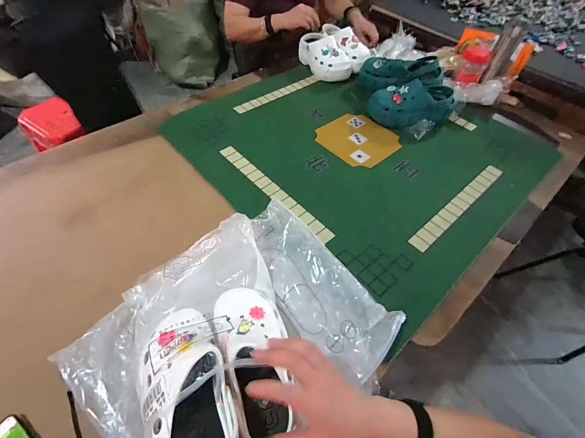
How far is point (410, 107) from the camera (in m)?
0.857
